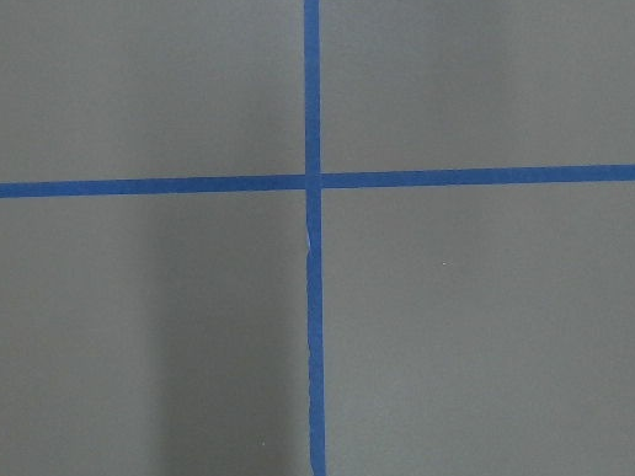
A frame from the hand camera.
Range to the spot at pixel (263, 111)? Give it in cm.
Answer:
About 37 cm from the camera.
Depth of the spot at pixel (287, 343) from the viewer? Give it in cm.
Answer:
It's roughly 37 cm from the lens.
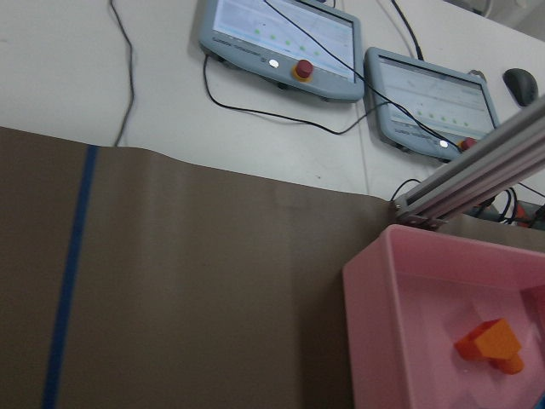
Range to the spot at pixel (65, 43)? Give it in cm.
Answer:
About 58 cm from the camera.
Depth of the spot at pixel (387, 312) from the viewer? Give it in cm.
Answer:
It's roughly 36 cm from the lens.
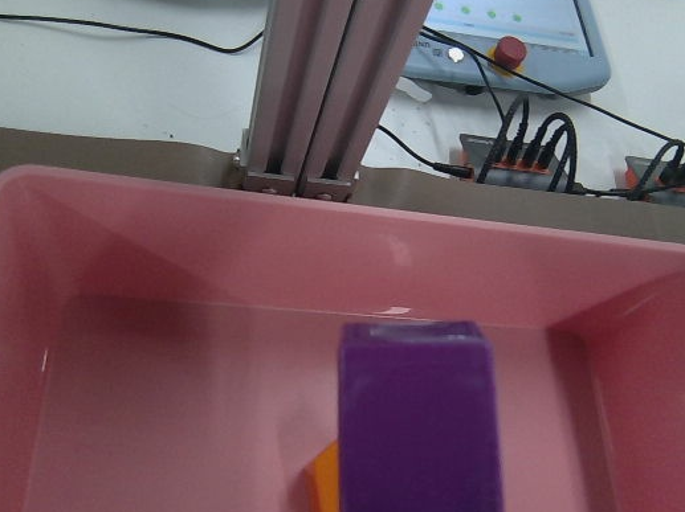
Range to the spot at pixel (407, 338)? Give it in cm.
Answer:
About 13 cm from the camera.
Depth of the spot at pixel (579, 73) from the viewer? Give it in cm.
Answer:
It's roughly 58 cm from the lens.
